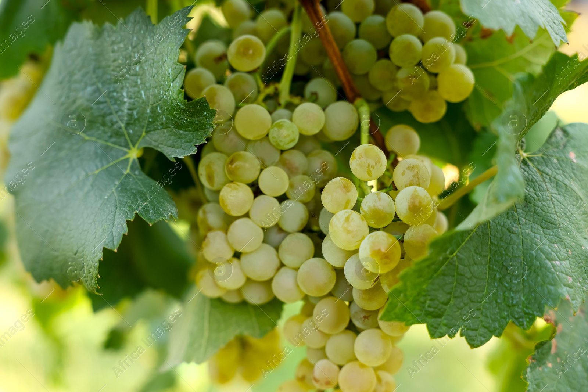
Quick check: width of the pale yellow-green grape located at <380, 252>? Answer in a sentence.

To grasp the pale yellow-green grape located at <380, 252>, the gripper must open about 0.5 inches.

Quick check: width of the green grape located at <213, 57>? Answer in a sentence.

To grasp the green grape located at <213, 57>, the gripper must open about 0.5 inches.

Find the distance between the grape stem located at <467, 189> and the camera. Answer in a sentence.

In this image, the depth of the grape stem located at <467, 189> is roughly 8.7 inches.

Which is farther from the spot the photo was taken from, the pale yellow-green grape located at <380, 252> or the green grape located at <213, 57>? Answer in a sentence.

Comparing the pale yellow-green grape located at <380, 252> with the green grape located at <213, 57>, the object at greater depth is the green grape.

